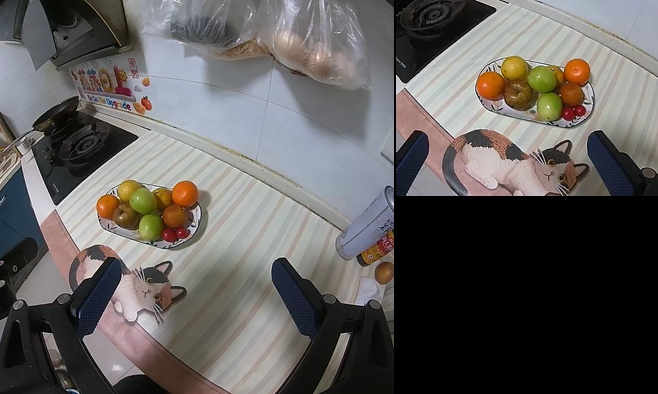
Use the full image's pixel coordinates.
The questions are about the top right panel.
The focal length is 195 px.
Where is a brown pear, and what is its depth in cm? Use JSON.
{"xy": [518, 93], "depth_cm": 39.5}
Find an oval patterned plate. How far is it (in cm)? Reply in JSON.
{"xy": [590, 98], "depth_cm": 42.0}
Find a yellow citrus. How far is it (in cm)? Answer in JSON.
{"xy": [514, 67], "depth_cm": 43.5}
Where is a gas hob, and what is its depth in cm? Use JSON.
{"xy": [430, 25], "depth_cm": 61.1}
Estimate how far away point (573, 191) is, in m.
0.33
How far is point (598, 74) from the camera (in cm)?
49.0
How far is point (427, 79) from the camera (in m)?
0.51
